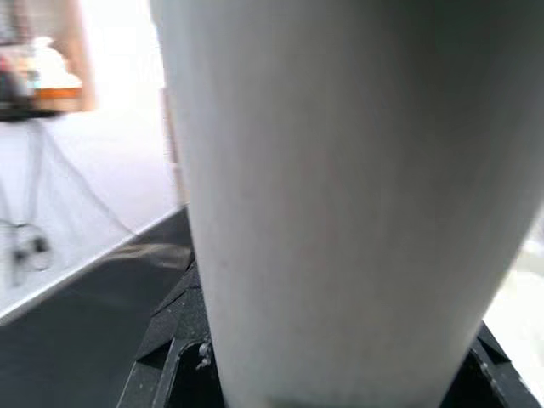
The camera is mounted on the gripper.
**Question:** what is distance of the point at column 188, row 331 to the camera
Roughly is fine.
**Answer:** 0.07 m, roughly.

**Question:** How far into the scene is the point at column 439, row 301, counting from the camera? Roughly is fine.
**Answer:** It's 0.05 m away.

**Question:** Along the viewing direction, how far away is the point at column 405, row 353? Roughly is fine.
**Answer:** Approximately 0.05 m.

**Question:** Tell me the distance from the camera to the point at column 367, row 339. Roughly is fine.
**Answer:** Roughly 0.05 m from the viewpoint.

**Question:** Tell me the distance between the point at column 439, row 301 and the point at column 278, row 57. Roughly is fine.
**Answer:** They're about 0.04 m apart.

